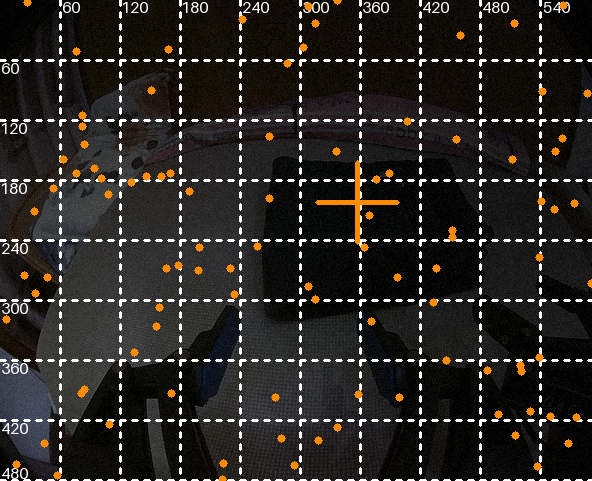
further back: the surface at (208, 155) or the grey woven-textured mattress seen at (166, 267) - the surface at (208, 155)
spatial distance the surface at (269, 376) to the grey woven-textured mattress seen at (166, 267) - 19.1 cm
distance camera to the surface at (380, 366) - 7.6 cm
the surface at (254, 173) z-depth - 38.4 cm
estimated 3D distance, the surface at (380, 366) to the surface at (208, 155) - 51.7 cm
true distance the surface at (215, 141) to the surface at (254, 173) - 19.4 cm
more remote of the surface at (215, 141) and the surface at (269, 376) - the surface at (215, 141)
